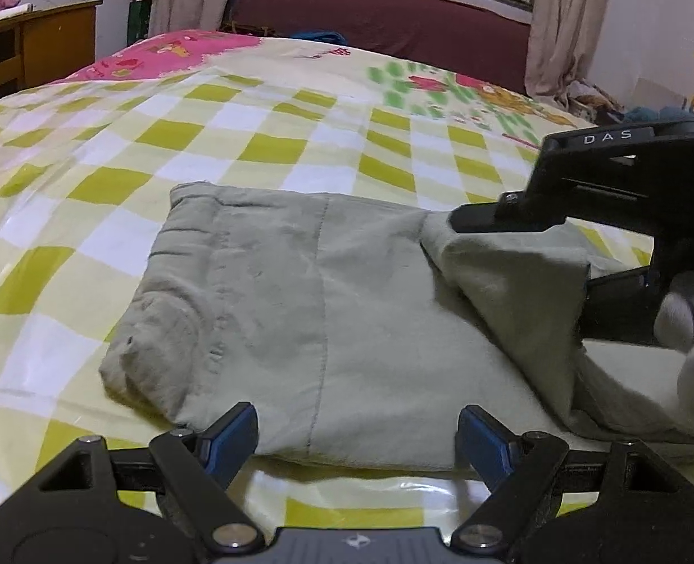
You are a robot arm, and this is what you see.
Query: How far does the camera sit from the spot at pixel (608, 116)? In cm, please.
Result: It's roughly 152.0 centimeters from the lens.
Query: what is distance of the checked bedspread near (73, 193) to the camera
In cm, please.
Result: It's roughly 27.5 centimeters from the lens.
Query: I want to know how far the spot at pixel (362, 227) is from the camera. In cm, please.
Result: The camera is 26.4 centimeters from the spot at pixel (362, 227).
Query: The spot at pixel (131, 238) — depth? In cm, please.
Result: I'd say 25.0 centimeters.
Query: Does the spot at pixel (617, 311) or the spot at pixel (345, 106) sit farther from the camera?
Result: The spot at pixel (345, 106) is the farther one.
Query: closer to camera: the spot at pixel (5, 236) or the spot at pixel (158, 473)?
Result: I'd say the spot at pixel (158, 473).
